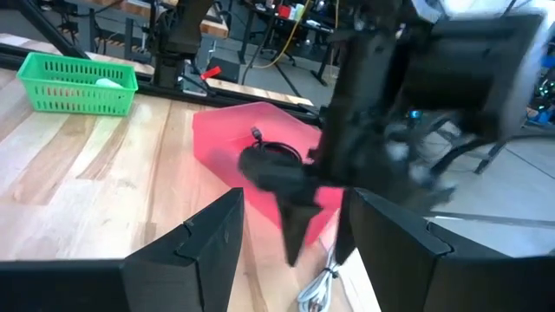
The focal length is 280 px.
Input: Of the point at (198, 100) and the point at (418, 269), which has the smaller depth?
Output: point at (418, 269)
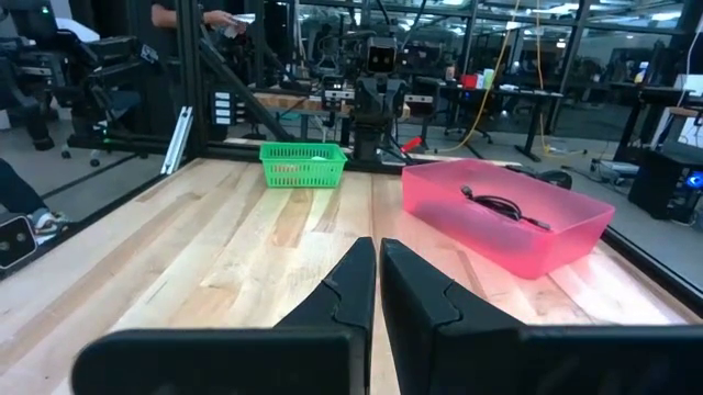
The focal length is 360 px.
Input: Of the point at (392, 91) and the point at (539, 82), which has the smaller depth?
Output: point at (392, 91)
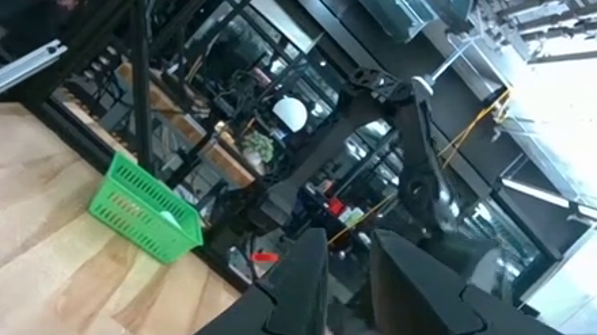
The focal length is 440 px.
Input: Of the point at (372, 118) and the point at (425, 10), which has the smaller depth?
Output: point at (372, 118)
